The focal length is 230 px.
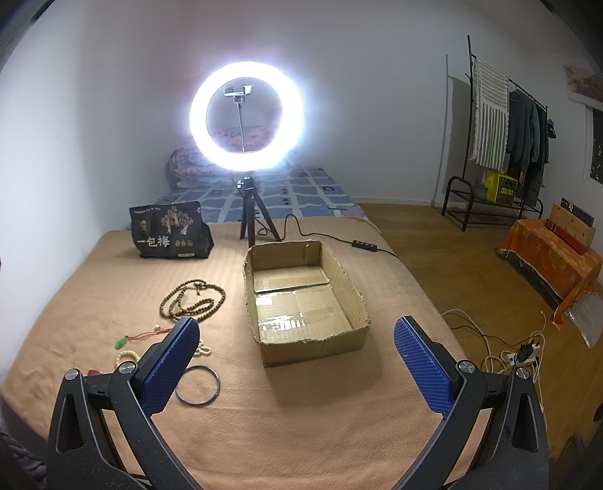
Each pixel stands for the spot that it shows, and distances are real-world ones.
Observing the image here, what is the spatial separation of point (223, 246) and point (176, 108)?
1192mm

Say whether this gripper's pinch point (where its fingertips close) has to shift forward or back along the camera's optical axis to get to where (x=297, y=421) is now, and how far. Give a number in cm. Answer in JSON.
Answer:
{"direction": "forward", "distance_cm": 10.5}

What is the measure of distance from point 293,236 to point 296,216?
0.174m

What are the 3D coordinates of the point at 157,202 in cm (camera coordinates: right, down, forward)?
(-74.6, -25.7, 105.9)

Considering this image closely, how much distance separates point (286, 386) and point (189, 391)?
14.1 centimetres

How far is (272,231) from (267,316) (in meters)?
0.282

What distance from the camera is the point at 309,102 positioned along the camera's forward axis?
144.0 centimetres

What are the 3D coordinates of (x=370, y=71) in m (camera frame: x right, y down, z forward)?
(0.562, -1.367, 1.310)

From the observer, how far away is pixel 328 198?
1020mm

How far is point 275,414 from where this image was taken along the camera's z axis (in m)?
0.242

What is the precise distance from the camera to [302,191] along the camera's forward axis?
1120 millimetres

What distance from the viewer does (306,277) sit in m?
0.486

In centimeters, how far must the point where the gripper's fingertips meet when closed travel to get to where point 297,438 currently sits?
21.0

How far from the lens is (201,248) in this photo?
1.794 feet

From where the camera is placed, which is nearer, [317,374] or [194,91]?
[317,374]

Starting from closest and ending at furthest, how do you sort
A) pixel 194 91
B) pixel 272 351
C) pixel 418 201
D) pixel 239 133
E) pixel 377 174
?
pixel 272 351 → pixel 239 133 → pixel 194 91 → pixel 377 174 → pixel 418 201

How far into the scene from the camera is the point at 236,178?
4.095 feet

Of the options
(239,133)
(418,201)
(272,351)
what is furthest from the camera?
(418,201)

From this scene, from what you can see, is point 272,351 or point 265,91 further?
point 265,91

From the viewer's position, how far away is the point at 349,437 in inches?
8.29

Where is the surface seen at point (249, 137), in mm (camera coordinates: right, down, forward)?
(-255, -607, 1120)

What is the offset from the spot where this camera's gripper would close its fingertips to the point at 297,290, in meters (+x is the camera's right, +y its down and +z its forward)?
(0.001, 0.042, 0.323)

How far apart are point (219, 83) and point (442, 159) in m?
2.060

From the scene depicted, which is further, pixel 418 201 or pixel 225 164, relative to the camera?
pixel 418 201

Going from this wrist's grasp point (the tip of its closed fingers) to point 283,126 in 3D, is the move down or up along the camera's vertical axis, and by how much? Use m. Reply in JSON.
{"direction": "up", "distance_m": 0.298}

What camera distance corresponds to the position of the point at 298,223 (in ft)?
2.443

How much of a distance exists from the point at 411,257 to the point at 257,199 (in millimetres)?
980
